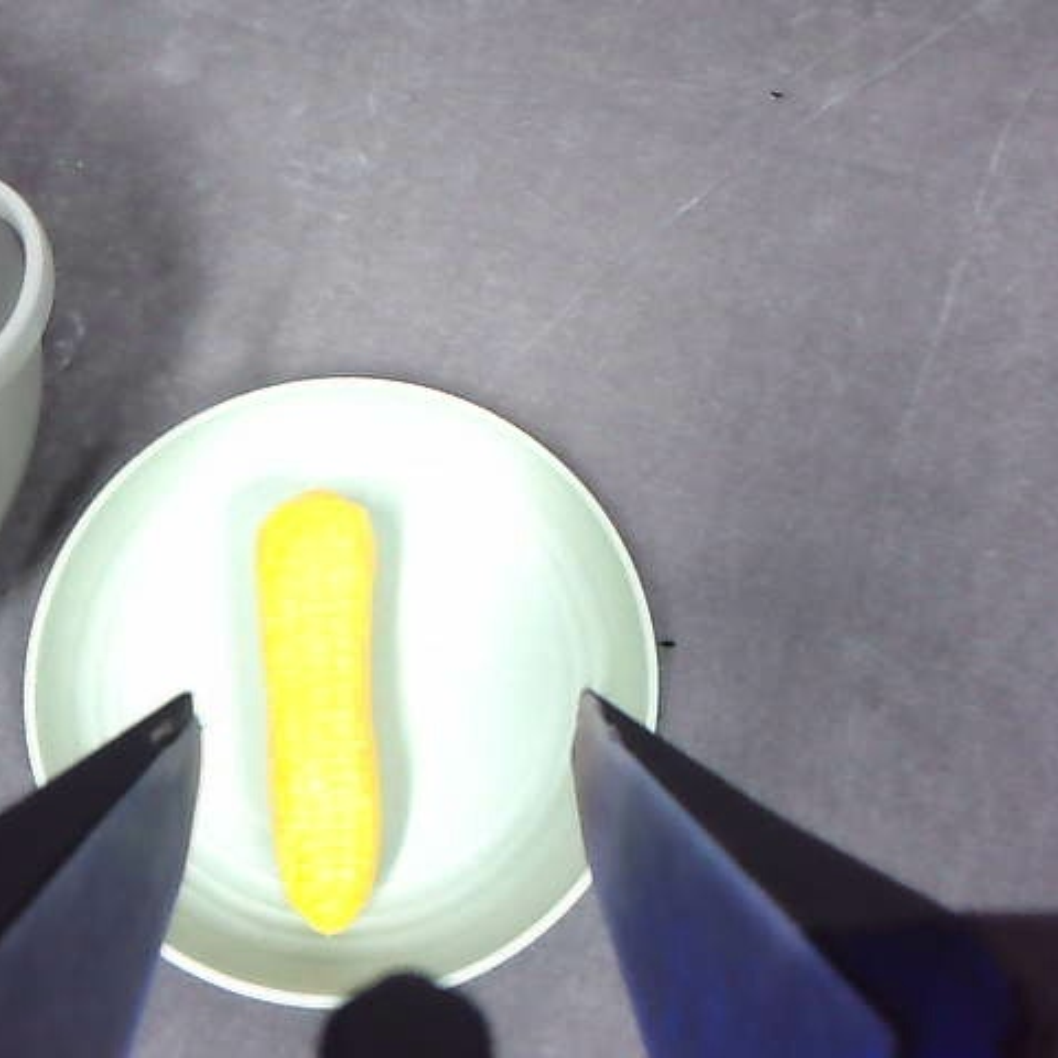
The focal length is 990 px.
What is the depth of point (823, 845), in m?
0.093
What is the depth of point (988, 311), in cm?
38.8
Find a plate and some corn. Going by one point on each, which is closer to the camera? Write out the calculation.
Plate: at (549, 554), depth ≈ 34.5 cm
Corn: at (322, 706), depth ≈ 29.9 cm
Depths: 29.9 < 34.5
Closer: corn
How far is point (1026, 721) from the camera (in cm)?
33.8
